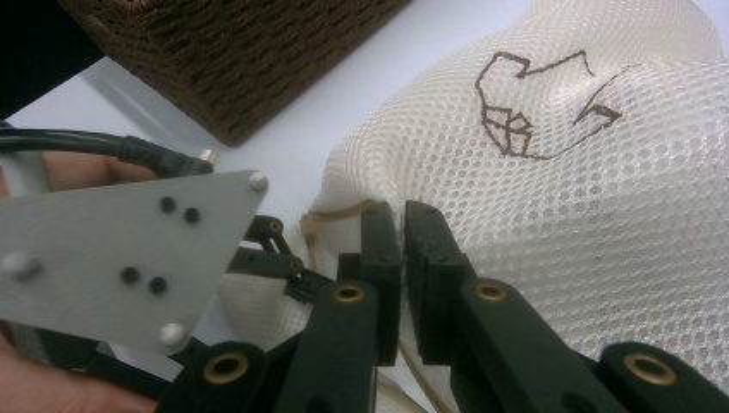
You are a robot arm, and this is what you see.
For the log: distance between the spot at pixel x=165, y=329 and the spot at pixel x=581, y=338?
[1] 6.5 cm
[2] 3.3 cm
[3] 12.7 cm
[3] 12.7 cm
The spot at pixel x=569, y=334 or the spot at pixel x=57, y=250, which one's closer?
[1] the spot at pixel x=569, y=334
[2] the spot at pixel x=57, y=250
[2] the spot at pixel x=57, y=250
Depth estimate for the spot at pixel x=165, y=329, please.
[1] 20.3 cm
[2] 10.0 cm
[2] 10.0 cm
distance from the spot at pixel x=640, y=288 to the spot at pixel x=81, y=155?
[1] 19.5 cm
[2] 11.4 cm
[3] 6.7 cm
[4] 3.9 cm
[1] 19.5 cm
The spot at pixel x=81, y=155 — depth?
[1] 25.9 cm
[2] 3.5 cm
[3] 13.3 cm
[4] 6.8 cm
[3] 13.3 cm
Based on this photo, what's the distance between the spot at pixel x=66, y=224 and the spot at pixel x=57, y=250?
0.6 cm
